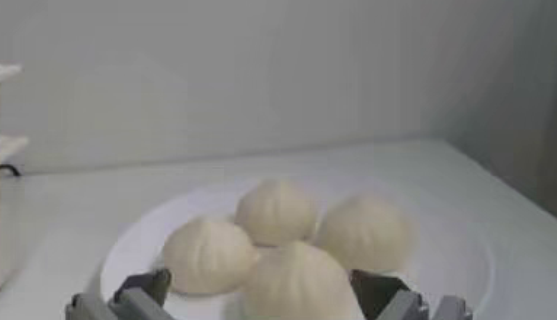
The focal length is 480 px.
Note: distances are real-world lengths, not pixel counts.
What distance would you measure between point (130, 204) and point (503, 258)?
410mm

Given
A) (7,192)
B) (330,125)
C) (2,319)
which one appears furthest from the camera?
(330,125)

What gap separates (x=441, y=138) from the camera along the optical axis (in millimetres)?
756

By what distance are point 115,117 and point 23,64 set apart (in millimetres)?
143

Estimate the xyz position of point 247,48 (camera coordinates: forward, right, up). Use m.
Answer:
(0.667, -0.044, 0.155)

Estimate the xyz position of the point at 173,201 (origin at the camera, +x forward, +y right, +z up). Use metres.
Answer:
(0.497, -0.112, -0.044)

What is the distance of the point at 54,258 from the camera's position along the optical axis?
45.8 centimetres

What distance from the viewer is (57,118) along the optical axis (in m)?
0.67

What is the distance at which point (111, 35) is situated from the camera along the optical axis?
0.64 m

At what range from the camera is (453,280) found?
15.58 inches

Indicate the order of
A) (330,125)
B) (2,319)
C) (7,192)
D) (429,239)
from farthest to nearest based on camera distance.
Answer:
(330,125)
(7,192)
(429,239)
(2,319)

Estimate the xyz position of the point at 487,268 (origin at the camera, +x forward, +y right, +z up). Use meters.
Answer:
(0.378, 0.160, -0.084)

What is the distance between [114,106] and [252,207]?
12.87 inches

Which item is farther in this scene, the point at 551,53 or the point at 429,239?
the point at 551,53

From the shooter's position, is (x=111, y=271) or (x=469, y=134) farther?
(x=469, y=134)

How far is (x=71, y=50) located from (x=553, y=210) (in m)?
0.80

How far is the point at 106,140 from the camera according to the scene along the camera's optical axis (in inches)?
27.12

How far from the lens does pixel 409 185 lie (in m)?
0.58

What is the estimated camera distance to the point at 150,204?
57.5cm

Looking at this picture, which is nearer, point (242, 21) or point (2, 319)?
point (2, 319)

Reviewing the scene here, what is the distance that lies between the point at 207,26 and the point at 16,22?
25.9 cm

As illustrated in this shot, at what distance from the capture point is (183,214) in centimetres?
49.1

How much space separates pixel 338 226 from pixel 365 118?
337mm
